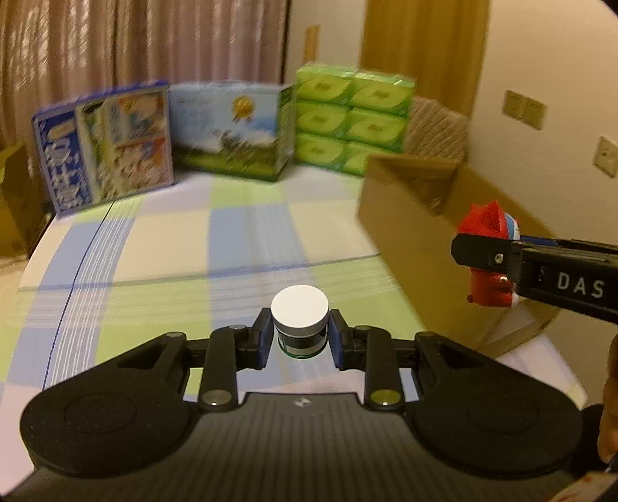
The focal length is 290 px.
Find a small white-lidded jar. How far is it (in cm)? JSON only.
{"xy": [299, 309], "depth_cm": 13.5}
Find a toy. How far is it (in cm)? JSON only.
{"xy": [490, 288], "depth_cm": 14.6}
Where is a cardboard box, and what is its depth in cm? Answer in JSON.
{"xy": [415, 201], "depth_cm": 33.0}
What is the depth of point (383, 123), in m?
0.58
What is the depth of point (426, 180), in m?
0.50
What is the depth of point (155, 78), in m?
1.13
